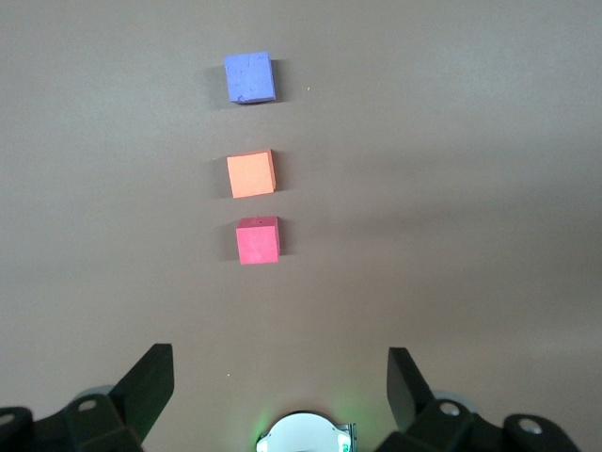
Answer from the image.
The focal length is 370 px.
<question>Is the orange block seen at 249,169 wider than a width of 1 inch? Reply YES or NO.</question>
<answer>YES</answer>
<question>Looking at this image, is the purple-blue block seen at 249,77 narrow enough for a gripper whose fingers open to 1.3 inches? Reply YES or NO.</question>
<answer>NO</answer>
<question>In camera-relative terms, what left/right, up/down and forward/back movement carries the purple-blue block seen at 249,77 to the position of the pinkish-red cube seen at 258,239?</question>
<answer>Right: 0.2 inches, down: 8.8 inches and forward: 2.4 inches</answer>
